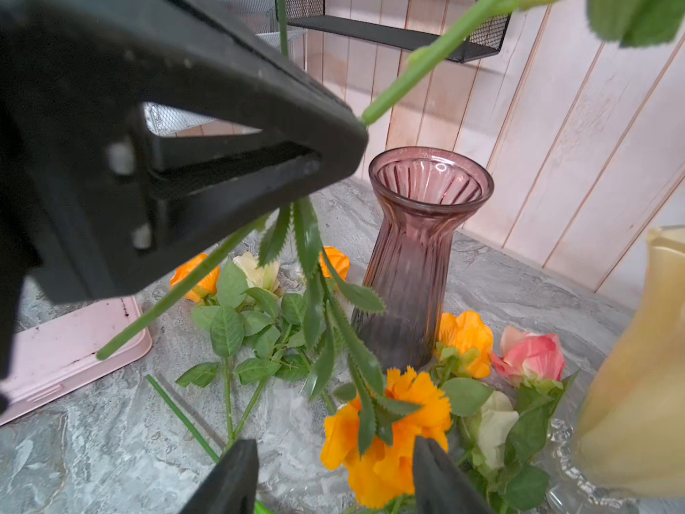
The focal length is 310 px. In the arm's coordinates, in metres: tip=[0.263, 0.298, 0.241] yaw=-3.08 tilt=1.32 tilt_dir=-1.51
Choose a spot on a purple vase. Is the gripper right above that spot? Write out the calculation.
Purple vase: at (421, 251)
Spot straight below the gripper: below the image
Offset right in the image ≈ 0.070 m
Offset up in the image ≈ 0.180 m
Image right, in the arm's axes = (cos(yaw), sin(yaw)) = (cos(-3.08), sin(-3.08)) = (-0.998, -0.062)
Image up, in the arm's axes = (-sin(yaw), cos(yaw)) = (0.062, -0.998)
Move = offset right × image right + offset up × image up = 0.070 × (-0.998, -0.062) + 0.180 × (0.062, -0.998) = (-0.059, -0.184) m
New position = tip + move = (0.263, 0.298) + (-0.059, -0.184) = (0.204, 0.114) m
Length of the move = √((-0.059)² + (-0.184)²) = 0.193 m
Lined up (within 0.02 m)? 0.193 ≥ 0.02, so no
